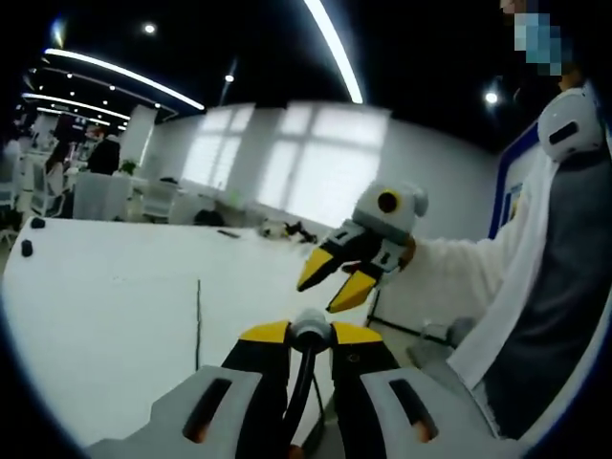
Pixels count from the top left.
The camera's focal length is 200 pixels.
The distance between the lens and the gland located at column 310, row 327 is 0.3 feet.
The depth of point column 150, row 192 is 7.2 feet.
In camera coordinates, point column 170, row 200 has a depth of 8.1 feet.
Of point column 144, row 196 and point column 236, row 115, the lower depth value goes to point column 144, row 196.
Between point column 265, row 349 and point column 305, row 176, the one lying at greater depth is point column 305, row 176.
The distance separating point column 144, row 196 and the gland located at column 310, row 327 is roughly 10.1 feet.
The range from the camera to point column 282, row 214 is 9.1 feet.
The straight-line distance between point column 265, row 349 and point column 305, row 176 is 8.9 feet.
